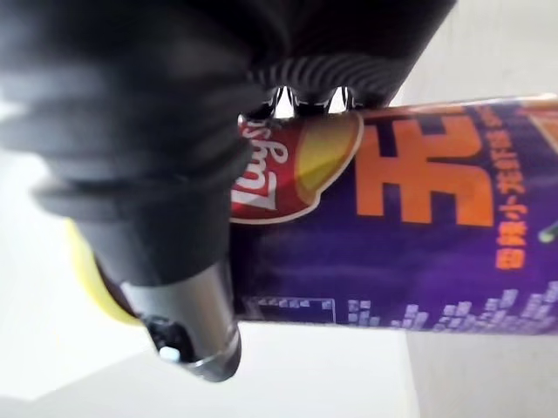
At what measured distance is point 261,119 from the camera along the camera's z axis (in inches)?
3.79

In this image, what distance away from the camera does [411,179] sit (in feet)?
0.242

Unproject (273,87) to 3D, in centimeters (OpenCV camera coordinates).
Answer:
(0.0, -3.4, 6.7)

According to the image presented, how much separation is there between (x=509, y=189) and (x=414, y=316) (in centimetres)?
4.3

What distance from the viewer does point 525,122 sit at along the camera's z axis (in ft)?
0.249

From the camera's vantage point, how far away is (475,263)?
70 millimetres

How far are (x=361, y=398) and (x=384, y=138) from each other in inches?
23.02

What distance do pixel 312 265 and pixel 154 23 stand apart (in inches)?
2.46

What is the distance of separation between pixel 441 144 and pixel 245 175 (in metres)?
0.058

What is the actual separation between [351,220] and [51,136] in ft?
0.221

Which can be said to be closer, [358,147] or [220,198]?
[220,198]

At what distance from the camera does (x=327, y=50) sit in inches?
2.31

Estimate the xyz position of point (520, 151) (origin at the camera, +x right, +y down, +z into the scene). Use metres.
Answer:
(0.069, -0.019, 0.072)

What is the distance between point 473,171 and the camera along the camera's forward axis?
0.235 feet

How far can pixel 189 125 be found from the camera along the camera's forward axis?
0.047m

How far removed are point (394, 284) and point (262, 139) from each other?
0.190ft

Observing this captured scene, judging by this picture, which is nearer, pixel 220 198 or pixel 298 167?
pixel 220 198

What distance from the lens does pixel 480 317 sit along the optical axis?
0.076 m

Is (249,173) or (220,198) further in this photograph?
(249,173)

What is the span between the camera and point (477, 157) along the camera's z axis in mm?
73

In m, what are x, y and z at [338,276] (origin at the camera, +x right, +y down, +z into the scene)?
(0.019, 0.016, 0.075)
